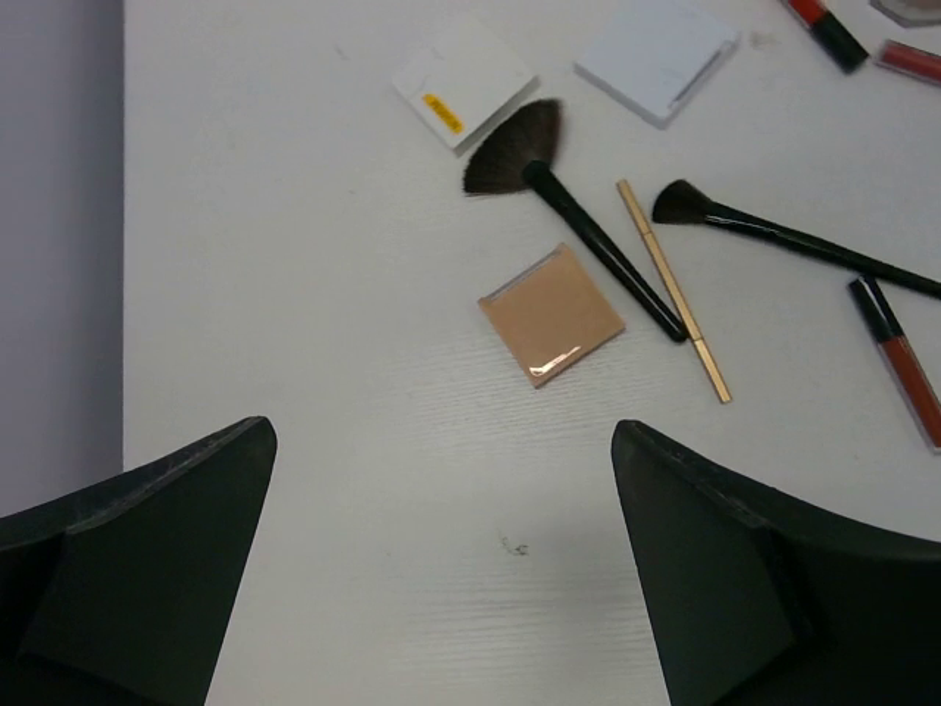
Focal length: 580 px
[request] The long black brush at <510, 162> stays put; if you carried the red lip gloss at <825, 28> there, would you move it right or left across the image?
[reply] Left.
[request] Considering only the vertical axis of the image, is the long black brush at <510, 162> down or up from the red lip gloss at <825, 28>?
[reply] Down.
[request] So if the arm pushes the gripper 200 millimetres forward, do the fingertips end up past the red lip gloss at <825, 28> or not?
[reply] No.
